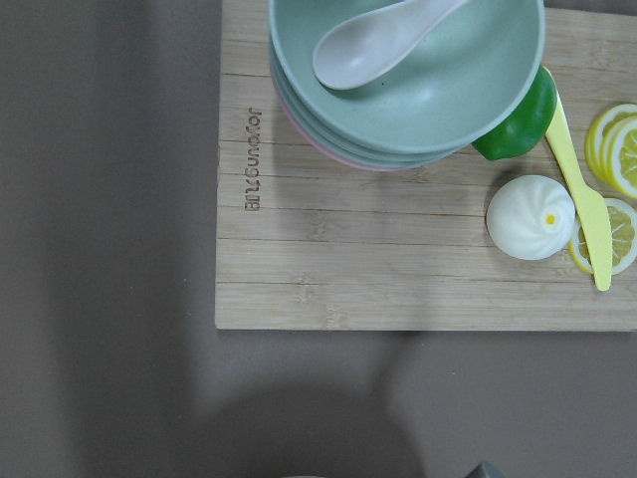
As for the point at (x=446, y=400) and the point at (x=369, y=59), the farther away is the point at (x=446, y=400).
The direct distance between the point at (x=85, y=190) and the point at (x=21, y=304) works out to 0.091 m.
Looking through the camera, the point at (x=182, y=71) is about 0.324 m away.
The 3D distance between the point at (x=585, y=102) and the point at (x=446, y=400) comes to 0.248 m.
